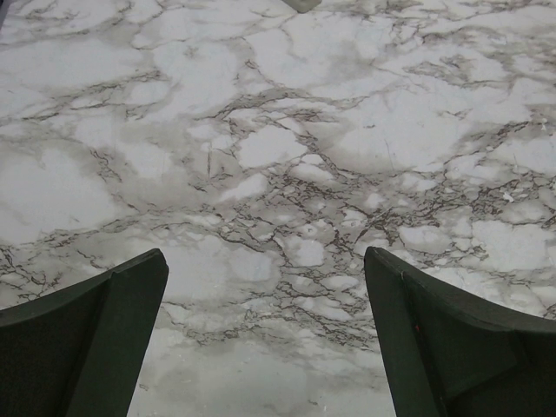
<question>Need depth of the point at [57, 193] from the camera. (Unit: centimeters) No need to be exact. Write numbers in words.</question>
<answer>Twenty-seven centimetres.</answer>
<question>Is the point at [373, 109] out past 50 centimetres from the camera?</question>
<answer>No.</answer>
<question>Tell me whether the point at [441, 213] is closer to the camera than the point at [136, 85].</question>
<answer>Yes.</answer>
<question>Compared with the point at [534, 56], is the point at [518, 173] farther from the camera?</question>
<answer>No.</answer>
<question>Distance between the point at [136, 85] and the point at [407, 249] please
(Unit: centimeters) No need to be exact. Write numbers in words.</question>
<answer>Twenty-eight centimetres.</answer>
